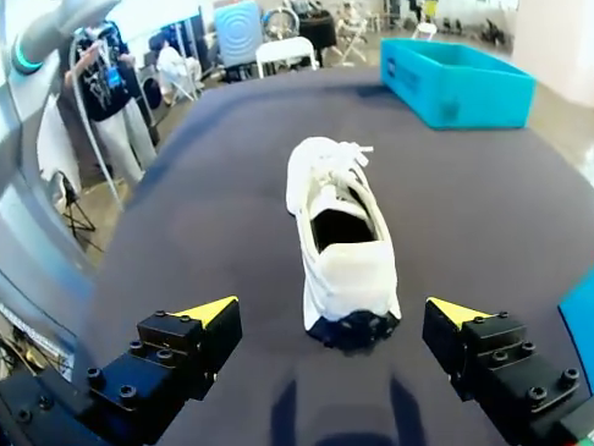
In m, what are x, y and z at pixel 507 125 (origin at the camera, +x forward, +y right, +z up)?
(0.425, 0.493, 0.230)

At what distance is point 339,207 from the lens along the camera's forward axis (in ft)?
0.72

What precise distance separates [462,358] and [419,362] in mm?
160

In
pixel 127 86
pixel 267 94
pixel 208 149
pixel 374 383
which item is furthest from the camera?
pixel 127 86

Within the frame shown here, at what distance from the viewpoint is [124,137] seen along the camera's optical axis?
52.91 inches

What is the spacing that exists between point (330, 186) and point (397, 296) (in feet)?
0.43

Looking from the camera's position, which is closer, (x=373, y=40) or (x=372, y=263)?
(x=372, y=263)

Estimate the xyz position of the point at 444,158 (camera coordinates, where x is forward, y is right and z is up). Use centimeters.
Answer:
(38.4, 25.3, 11.2)

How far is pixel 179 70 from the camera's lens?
2952 millimetres

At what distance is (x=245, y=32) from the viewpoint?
2410 millimetres

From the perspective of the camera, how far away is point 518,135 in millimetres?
405

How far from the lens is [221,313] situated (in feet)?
0.35

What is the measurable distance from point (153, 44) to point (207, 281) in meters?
4.58

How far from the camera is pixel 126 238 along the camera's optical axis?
377mm

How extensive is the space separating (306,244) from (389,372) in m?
0.14

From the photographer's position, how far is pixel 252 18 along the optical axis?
228.7 centimetres

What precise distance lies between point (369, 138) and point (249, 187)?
0.24 m

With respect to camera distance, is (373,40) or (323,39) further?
(373,40)

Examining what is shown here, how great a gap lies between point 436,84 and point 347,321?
454 mm

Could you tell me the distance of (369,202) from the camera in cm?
22.4

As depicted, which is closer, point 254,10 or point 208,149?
point 208,149

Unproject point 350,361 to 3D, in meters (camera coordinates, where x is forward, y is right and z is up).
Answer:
(0.210, 0.045, -0.129)

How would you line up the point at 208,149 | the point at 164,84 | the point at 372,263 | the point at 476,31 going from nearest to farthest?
the point at 372,263 → the point at 208,149 → the point at 164,84 → the point at 476,31
